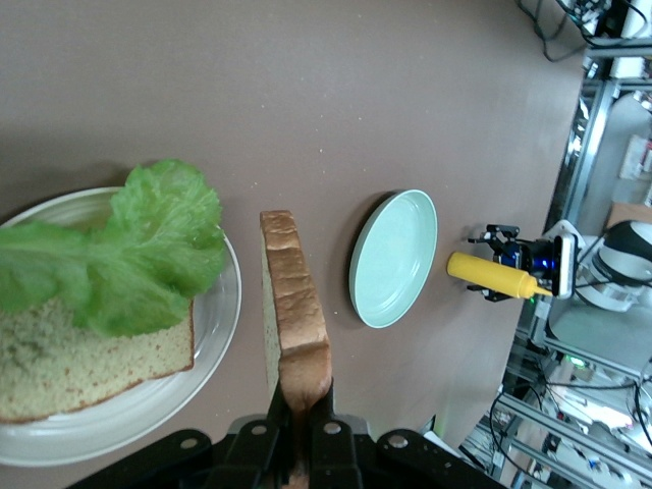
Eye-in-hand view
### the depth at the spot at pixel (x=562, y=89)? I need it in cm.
103.5

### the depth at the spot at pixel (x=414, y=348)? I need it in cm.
74.8

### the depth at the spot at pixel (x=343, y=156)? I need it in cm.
44.5

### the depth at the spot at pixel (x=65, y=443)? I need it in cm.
28.0

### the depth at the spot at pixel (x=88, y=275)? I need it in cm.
23.3

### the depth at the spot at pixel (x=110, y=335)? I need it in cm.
25.7

